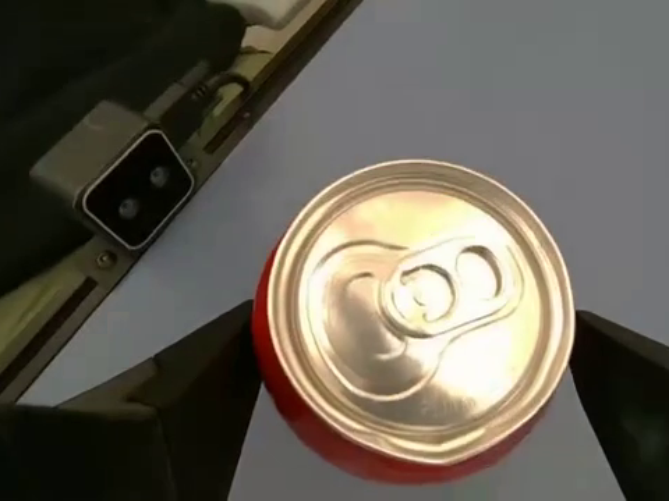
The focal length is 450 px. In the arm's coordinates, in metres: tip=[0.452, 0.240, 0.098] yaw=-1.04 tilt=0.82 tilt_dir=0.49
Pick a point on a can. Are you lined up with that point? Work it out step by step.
Can: pixel (413, 320)
Spot straight below the gripper: (423, 330)
Offset right in the picture ≈ -0.005 m
Offset up in the picture ≈ -0.007 m, after correcting for the viewing angle (in raw pixels, the point is above the landing spot)
Picture right, in the arm's axes = (cos(yaw), sin(yaw)) = (cos(-1.04), sin(-1.04)) = (0.506, -0.862)
Picture up, in the arm's axes = (-sin(yaw), cos(yaw)) = (0.862, 0.506)
Move = offset right × picture right + offset up × picture up = -0.005 × (0.506, -0.862) + (-0.007) × (0.862, 0.506) = (-0.009, 0.001) m
Target = tip + move = (0.452, 0.240) + (-0.009, 0.001) = (0.443, 0.241) m
Distance to move = √((-0.009)² + 0.001²) = 0.009 m
Lined up (within 0.02 m)? 0.009 < 0.02, so yes
